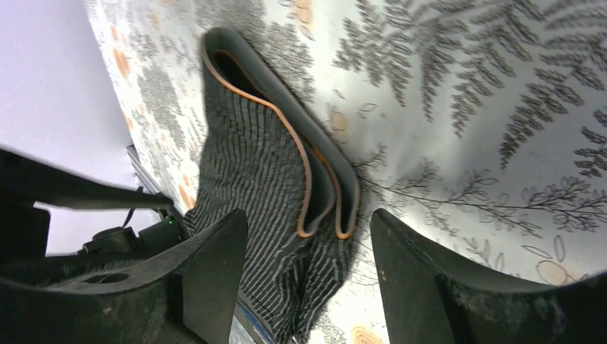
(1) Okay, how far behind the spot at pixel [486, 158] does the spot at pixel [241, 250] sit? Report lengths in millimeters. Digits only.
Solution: 21
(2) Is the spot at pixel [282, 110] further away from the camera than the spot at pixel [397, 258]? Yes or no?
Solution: yes
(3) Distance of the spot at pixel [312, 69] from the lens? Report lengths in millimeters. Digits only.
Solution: 168
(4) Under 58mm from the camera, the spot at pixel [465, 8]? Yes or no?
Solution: no
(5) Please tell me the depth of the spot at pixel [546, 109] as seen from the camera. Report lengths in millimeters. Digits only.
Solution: 95
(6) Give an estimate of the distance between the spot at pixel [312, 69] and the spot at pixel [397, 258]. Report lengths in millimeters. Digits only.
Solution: 105
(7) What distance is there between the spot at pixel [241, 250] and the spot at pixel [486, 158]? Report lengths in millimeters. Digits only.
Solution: 98
